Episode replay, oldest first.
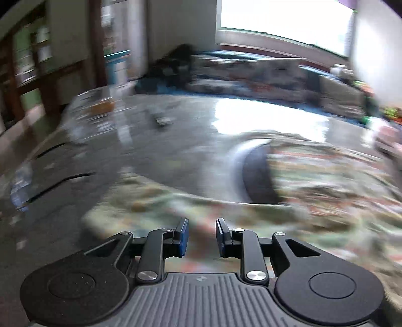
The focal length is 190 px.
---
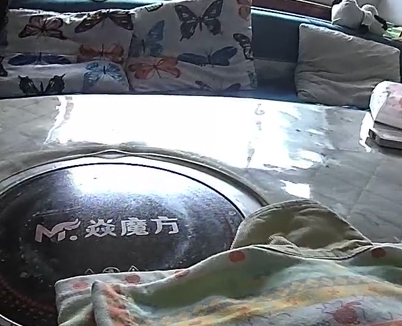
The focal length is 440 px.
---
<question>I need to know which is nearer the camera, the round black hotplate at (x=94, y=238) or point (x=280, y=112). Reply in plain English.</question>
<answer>Of the round black hotplate at (x=94, y=238) and point (x=280, y=112), nearest the camera position is the round black hotplate at (x=94, y=238).</answer>
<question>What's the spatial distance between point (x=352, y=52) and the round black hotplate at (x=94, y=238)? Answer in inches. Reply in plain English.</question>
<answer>The real-world distance between point (x=352, y=52) and the round black hotplate at (x=94, y=238) is approximately 81.4 inches.</answer>
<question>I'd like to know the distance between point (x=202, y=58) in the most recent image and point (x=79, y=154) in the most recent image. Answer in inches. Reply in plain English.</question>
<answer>Point (x=202, y=58) in the most recent image and point (x=79, y=154) in the most recent image sit about 62.6 inches from each other.</answer>
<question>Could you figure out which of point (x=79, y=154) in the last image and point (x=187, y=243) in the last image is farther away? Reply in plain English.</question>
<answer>For point (x=79, y=154) in the last image versus point (x=187, y=243) in the last image, the deeper object is point (x=79, y=154) in the last image.</answer>
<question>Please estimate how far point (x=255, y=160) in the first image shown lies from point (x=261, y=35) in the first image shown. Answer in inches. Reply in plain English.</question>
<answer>Point (x=255, y=160) in the first image shown and point (x=261, y=35) in the first image shown are 100.3 inches apart.</answer>
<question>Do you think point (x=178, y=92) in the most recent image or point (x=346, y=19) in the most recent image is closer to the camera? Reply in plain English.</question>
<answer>Weighing point (x=178, y=92) in the most recent image against point (x=346, y=19) in the most recent image for camera distance, the nearer is point (x=178, y=92) in the most recent image.</answer>
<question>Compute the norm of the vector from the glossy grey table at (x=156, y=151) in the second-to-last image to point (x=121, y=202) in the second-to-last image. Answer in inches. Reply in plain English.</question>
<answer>A string stretched from the glossy grey table at (x=156, y=151) in the second-to-last image to point (x=121, y=202) in the second-to-last image would measure 4.8 inches.</answer>
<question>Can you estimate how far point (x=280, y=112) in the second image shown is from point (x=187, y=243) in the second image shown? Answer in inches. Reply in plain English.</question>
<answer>Point (x=280, y=112) in the second image shown lies at a distance from point (x=187, y=243) in the second image shown of about 14.8 inches.</answer>
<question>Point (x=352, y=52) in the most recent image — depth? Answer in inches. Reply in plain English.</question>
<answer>The camera is separated from point (x=352, y=52) in the most recent image by 82.6 inches.</answer>
